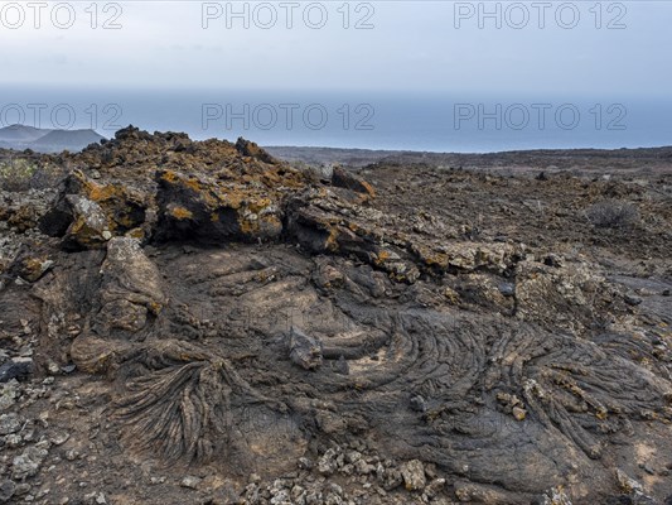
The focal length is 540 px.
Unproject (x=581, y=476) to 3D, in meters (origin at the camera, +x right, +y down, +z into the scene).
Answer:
(2.55, 2.32, 5.70)

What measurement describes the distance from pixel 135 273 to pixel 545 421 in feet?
18.5

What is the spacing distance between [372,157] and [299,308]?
49.3 m

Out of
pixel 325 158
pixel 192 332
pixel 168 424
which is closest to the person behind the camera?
pixel 168 424

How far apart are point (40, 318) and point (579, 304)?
318 inches

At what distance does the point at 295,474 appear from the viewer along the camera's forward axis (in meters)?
5.58

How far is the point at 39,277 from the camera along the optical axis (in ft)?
25.7

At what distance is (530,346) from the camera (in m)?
7.53

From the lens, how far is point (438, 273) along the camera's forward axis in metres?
8.64

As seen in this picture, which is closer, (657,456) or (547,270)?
(657,456)

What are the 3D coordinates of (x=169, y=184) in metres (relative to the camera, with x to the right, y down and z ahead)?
(-2.71, -1.10, 8.80)

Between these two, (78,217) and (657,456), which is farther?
(78,217)

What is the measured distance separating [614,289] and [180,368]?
7718 mm

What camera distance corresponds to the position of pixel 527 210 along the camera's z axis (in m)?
17.6

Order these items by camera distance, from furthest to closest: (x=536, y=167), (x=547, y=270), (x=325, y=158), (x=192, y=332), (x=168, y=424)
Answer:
(x=325, y=158) > (x=536, y=167) > (x=547, y=270) > (x=192, y=332) > (x=168, y=424)

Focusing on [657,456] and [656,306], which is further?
[656,306]

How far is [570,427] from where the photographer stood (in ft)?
20.7

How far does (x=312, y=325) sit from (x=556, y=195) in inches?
628

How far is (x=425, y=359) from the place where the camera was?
23.1 feet

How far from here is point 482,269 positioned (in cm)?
889

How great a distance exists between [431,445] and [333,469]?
1114mm

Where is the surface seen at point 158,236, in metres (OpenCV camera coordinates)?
(-2.91, -0.26, 8.85)

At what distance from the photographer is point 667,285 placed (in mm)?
11206
